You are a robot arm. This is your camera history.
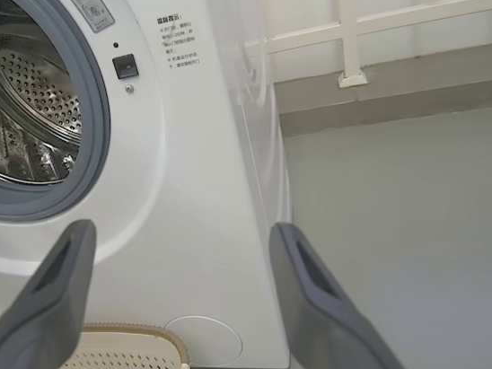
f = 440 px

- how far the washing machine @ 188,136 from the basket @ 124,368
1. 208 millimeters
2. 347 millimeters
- 2.
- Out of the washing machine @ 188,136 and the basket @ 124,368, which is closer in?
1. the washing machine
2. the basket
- 1.
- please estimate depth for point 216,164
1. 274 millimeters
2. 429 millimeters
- 2.
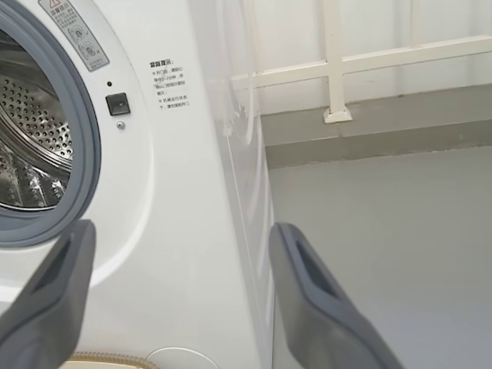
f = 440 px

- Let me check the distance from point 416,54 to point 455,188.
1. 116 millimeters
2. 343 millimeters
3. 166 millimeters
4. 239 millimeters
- 2.
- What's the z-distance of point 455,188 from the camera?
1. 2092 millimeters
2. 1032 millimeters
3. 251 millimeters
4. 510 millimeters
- 2.
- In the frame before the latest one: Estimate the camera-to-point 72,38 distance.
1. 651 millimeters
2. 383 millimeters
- 2.
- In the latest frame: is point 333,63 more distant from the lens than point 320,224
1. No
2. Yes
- 2.
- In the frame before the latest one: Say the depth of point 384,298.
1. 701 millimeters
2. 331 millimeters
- 1.
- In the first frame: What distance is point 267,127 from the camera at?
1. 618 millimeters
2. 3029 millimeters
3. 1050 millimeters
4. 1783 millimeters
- 1.
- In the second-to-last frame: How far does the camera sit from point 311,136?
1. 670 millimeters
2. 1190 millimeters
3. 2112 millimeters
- 2.
